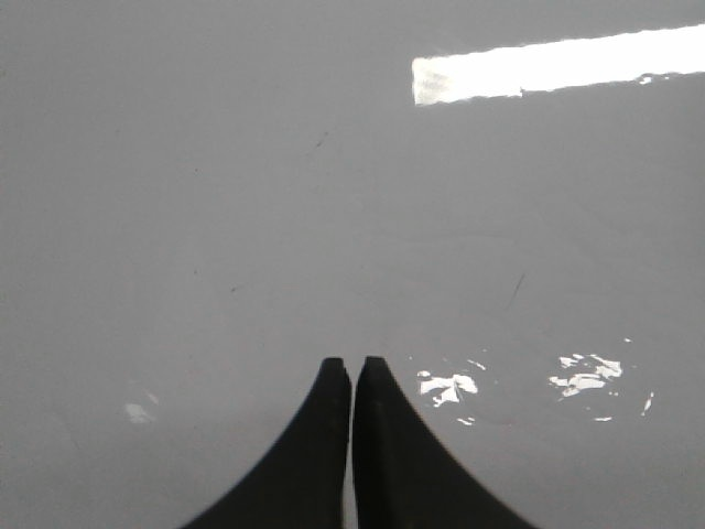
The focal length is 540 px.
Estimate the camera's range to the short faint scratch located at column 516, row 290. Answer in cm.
roughly 21.7 centimetres
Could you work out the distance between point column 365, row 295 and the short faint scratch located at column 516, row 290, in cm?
roughly 6.0 centimetres
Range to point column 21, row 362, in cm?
roughly 22.5 centimetres
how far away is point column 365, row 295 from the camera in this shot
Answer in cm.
roughly 22.2 centimetres
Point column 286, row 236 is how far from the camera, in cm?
roughly 23.2 centimetres
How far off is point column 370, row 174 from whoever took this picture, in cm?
roughly 23.7 centimetres
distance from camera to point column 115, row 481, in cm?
roughly 20.8 centimetres
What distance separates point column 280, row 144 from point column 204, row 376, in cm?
roughly 10.5 centimetres
